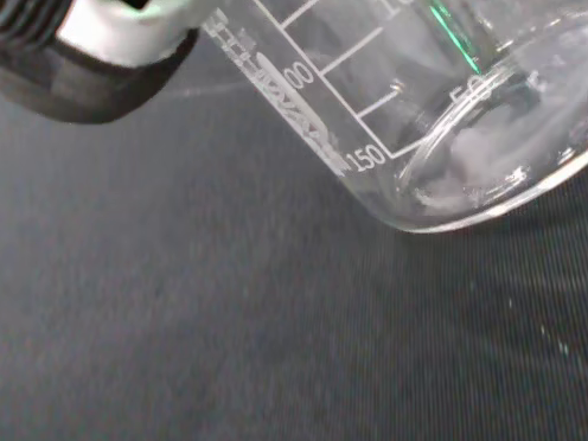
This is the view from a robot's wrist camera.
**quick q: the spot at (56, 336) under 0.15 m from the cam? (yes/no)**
no

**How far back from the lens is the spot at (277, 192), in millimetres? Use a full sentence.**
The distance from the camera to the spot at (277, 192) is 183 mm.

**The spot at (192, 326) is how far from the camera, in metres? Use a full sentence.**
The spot at (192, 326) is at a depth of 0.165 m.

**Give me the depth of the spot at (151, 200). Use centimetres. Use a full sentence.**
From where the picture was taken, the spot at (151, 200) is about 21.1 cm away.

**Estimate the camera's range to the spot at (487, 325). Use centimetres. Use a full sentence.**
From where the picture was taken, the spot at (487, 325) is about 12.7 cm away.

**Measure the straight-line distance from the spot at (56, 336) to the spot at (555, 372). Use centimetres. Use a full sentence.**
The Euclidean distance from the spot at (56, 336) to the spot at (555, 372) measures 12.8 cm.

